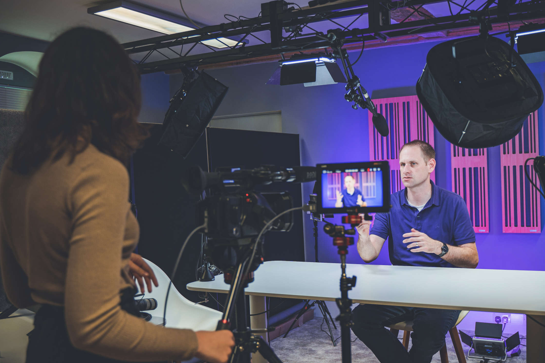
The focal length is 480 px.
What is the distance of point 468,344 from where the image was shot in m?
3.50

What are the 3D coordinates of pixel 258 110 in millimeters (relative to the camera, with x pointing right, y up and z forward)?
(-147, 758, 5220)

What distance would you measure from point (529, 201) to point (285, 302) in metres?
2.28

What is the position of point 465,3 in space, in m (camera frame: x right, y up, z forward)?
(1.35, 1.24, 3.37)

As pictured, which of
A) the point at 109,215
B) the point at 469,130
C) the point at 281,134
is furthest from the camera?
the point at 281,134

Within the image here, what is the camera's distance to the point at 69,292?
0.79 m

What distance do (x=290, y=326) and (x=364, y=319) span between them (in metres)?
1.89

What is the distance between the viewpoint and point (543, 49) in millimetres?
2804

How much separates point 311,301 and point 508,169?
85.8 inches

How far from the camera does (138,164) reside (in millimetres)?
3137

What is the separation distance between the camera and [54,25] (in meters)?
4.13

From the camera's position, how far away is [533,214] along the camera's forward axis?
3977mm

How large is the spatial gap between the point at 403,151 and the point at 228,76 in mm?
2964

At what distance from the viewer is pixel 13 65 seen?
4.58 m

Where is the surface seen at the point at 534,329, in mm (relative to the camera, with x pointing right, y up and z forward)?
(1067, -605, 1925)

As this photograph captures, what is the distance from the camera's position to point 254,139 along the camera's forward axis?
419cm

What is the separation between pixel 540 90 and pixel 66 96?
74.7 inches

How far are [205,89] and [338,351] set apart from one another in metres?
2.17

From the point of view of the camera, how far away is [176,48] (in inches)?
196

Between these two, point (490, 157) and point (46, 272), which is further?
point (490, 157)

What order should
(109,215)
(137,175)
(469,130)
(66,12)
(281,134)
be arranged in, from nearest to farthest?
(109,215)
(469,130)
(137,175)
(66,12)
(281,134)

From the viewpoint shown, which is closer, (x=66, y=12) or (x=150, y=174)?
(x=150, y=174)

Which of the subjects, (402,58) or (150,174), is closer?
(150,174)
